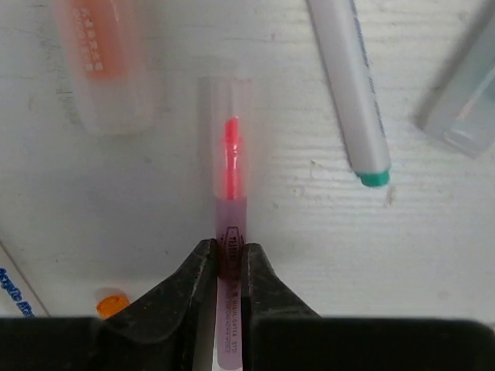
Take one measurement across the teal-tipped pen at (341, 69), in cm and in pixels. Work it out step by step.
True size: about 1.3 cm
Edges: (326, 73), (367, 63)
Size in the image = sqrt((367 - 326)^2 + (73 - 63)^2) = 42 px
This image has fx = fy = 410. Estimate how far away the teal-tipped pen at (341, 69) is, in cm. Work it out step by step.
Distance = focal length * true size / size in the image = 410 * 1.3 / 42 = 12.7 cm
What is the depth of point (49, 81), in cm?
13.4
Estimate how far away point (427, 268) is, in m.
0.166
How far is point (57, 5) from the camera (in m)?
0.116
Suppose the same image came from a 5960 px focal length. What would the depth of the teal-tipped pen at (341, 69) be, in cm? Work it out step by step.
Distance = focal length * true size / size in the image = 5960 * 1.3 / 42 = 184.5 cm
